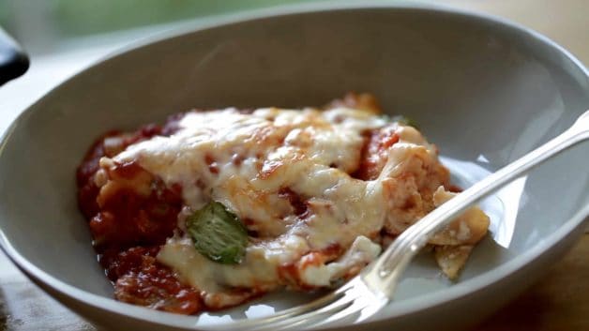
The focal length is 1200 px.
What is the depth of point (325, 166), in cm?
41.0
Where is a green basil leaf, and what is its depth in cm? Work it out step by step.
Position in the image: (218, 233)
Edges: (196, 211), (242, 259)
Span in pixels = sqrt((242 - 196)**2 + (259 - 211)**2) = 66 px
Actual span ~ 2.2 cm
Distance from the camera = focal length * actual span / span in pixels = 1200 * 2.2 / 66 = 40.0 cm
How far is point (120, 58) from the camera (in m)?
0.469
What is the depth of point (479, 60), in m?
0.463
